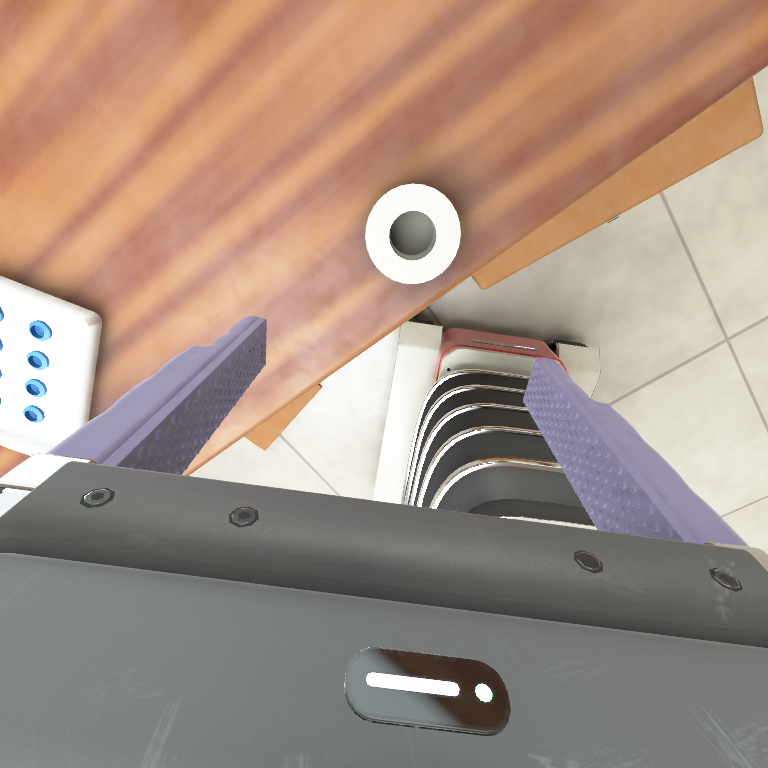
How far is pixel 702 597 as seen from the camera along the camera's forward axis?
69mm

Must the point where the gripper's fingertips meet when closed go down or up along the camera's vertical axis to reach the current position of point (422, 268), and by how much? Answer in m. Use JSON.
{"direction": "up", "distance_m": 0.074}

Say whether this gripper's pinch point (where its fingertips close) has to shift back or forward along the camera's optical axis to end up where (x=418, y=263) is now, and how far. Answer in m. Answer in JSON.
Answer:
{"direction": "forward", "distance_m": 0.104}

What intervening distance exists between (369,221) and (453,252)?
64 millimetres

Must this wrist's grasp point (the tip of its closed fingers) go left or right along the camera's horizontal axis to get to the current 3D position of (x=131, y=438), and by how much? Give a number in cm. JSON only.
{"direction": "left", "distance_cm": 6.9}

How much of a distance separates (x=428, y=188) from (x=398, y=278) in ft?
0.21

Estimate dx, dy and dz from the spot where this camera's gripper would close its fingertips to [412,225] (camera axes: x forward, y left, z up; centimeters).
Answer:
(11.8, -1.5, 11.0)

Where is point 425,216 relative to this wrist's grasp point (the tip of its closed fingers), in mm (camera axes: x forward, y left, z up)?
(115, -24, 116)

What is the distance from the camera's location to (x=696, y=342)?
1159mm

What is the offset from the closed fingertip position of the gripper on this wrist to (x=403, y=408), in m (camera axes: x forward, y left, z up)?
(0.894, -0.043, -0.075)

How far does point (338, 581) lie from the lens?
0.06 m

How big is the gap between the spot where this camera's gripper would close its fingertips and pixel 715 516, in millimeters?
134

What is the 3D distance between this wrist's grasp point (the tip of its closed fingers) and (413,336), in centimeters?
83.9

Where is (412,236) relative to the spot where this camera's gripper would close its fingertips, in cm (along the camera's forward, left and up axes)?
(12.1, -1.5, 10.3)

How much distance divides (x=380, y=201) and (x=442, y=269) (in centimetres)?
6.5

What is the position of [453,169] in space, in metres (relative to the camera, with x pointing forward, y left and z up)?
(0.309, -0.050, 0.155)

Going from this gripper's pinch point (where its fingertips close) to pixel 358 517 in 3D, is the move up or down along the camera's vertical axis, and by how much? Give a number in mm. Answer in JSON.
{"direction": "down", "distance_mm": 35}

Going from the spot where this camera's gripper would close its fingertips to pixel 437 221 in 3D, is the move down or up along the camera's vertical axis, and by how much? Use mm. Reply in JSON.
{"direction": "up", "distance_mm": 103}

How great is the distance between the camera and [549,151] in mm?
302

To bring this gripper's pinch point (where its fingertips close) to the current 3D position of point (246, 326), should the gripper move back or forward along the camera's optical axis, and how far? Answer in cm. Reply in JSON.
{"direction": "back", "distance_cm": 2.3}
